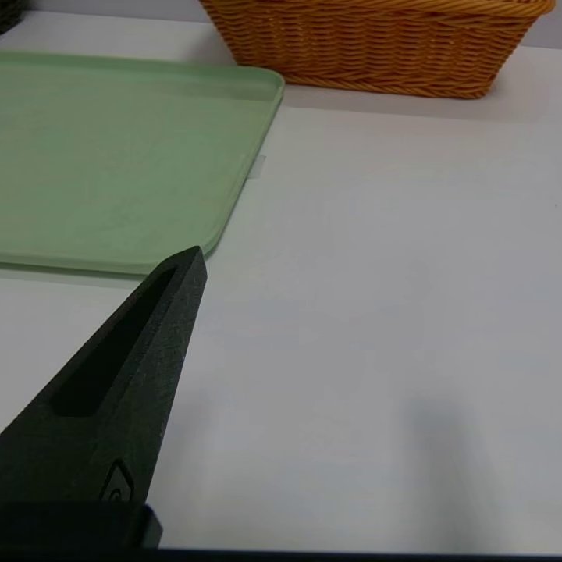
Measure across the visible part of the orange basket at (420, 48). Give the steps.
Actual size ≈ 23.7 cm
Opposite edges: (229, 49), (513, 49)
Size in pixels = 513 − 229 = 284 px
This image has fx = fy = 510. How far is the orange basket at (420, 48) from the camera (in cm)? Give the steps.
Distance = focal length × actual size / size in pixels = 510 × 23.7 / 284 = 42.6 cm
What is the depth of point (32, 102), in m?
0.40
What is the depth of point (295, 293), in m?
0.26
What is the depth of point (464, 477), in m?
0.19
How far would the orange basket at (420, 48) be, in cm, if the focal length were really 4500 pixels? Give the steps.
Distance = focal length × actual size / size in pixels = 4500 × 23.7 / 284 = 375.5 cm
